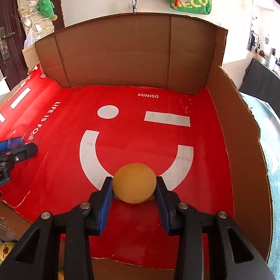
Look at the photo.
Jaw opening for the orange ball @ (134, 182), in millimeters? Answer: 37 millimeters.
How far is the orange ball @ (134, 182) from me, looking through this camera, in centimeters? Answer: 10.9 centimeters.
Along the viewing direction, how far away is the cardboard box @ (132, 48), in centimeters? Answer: 17.5 centimeters.
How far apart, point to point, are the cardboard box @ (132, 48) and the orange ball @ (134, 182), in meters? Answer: 0.198 meters.
